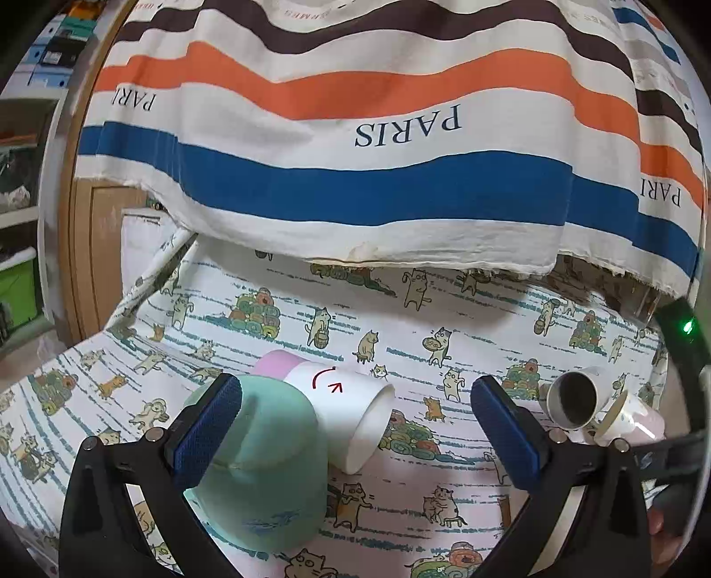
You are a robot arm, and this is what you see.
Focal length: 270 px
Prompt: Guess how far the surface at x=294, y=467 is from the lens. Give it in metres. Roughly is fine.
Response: The depth at the surface at x=294, y=467 is 0.10 metres.

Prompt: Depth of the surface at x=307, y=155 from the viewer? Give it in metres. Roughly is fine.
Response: The camera is separated from the surface at x=307, y=155 by 0.27 metres.

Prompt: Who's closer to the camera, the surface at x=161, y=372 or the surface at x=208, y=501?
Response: Between the surface at x=208, y=501 and the surface at x=161, y=372, the nearer to the camera turns out to be the surface at x=208, y=501.

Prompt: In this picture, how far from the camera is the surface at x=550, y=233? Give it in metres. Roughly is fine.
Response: Measured from the camera, the surface at x=550, y=233 is 0.20 metres away.

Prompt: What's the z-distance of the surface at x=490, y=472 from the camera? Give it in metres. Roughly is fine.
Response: The surface at x=490, y=472 lies at roughly 0.20 metres from the camera.

